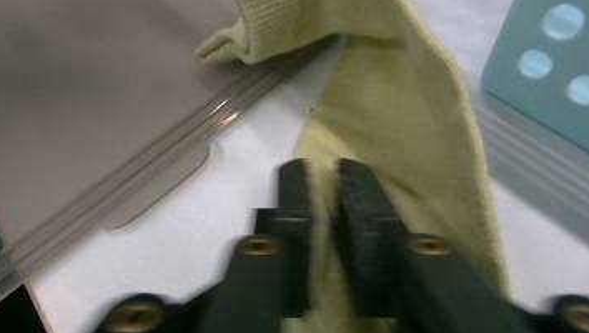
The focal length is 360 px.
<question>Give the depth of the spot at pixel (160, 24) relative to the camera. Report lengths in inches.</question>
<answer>approx. 6.5 in</answer>
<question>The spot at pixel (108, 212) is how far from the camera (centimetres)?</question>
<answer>approx. 12.1 cm</answer>
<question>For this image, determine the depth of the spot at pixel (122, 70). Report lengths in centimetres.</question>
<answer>approx. 15.3 cm</answer>
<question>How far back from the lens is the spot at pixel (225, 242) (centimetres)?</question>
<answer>approx. 11.3 cm</answer>
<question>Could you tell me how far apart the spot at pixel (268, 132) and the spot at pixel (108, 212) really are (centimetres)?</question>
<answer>approx. 6.1 cm</answer>
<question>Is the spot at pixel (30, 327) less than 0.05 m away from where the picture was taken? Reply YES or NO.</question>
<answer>NO</answer>
